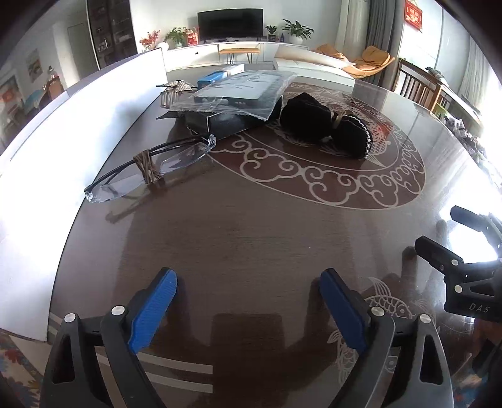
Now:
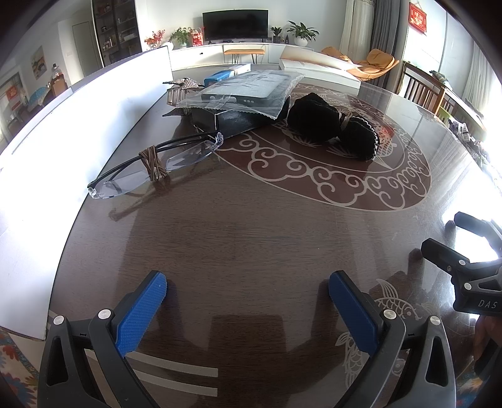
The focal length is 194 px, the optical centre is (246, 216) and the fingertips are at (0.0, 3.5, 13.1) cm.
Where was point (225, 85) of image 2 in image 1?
[217, 87]
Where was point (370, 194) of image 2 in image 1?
[362, 192]
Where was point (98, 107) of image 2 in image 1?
[93, 112]
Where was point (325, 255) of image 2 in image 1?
[316, 254]
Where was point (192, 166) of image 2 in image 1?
[185, 168]
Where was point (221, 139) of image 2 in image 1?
[213, 141]
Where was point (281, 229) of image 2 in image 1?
[272, 228]
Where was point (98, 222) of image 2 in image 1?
[95, 225]
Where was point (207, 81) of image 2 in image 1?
[200, 83]
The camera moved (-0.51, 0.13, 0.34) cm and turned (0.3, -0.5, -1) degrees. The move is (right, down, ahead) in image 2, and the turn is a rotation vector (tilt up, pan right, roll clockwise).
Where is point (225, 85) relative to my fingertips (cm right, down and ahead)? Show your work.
Same point in image 1: (217, 87)
Lens distortion: too large to triangulate
Depth ≈ 19.2 cm
Right of the camera ≈ -2.5 cm
Down from the camera ≈ -15.5 cm
From the fingertips = (right, down, depth) - fingertips = (-2.5, -15.5, 19.2) - (0.0, 3.5, 13.1) = (-2.5, -19.0, 6.1) cm
Would the fingertips close on that exact spot? no
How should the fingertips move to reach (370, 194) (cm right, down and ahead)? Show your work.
Same point in image 1: (362, 192)
Lens distortion: too large to triangulate
Depth ≈ 15.8 cm
Right of the camera ≈ 11.9 cm
Down from the camera ≈ -2.1 cm
From the fingertips = (right, down, depth) - fingertips = (11.9, -2.1, 15.8) - (0.0, 3.5, 13.1) = (11.9, -5.6, 2.7) cm
Would the fingertips close on that exact spot? no
